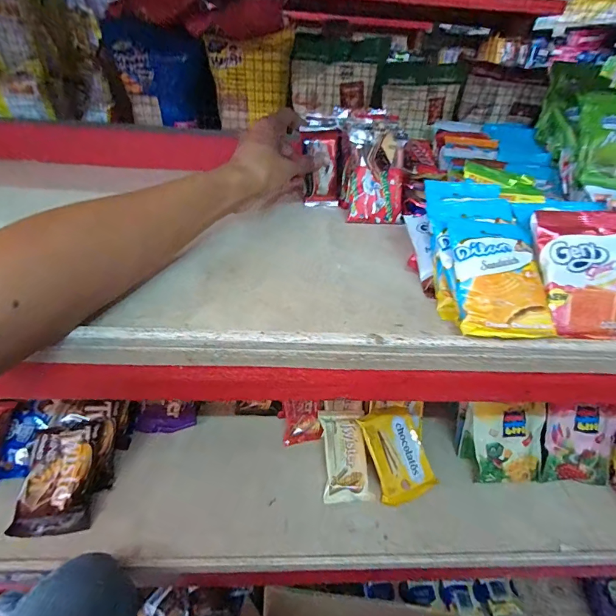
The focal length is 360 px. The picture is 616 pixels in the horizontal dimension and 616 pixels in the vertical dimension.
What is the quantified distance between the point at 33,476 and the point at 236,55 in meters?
0.660

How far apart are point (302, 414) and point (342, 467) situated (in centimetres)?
11.2

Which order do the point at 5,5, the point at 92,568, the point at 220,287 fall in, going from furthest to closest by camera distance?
the point at 5,5
the point at 92,568
the point at 220,287

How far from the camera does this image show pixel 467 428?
24.00 inches

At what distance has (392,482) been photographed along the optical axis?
563mm

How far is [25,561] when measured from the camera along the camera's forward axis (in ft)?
1.545

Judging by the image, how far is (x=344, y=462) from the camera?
22.71 inches

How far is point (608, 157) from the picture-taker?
1.372 ft

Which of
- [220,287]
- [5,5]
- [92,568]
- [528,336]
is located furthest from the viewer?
[5,5]

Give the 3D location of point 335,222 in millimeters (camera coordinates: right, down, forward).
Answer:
(34, -104, 442)

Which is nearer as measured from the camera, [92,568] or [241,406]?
[92,568]

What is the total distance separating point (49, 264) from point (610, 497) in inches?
31.52

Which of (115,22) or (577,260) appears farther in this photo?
(115,22)

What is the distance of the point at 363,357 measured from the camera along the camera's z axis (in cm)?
25.9

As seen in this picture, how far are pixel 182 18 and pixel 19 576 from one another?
76.5 cm

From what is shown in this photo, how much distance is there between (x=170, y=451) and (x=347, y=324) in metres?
0.507

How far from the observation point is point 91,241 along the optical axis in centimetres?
22.3

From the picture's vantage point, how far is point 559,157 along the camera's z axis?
1.589 feet

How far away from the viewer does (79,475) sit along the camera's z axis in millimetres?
526

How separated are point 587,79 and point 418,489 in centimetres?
63.0

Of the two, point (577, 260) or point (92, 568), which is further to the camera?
point (92, 568)

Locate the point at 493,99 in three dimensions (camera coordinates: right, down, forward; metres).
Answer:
(0.276, -0.309, 0.541)

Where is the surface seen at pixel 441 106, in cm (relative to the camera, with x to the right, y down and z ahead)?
(20.0, -30.1, 54.5)
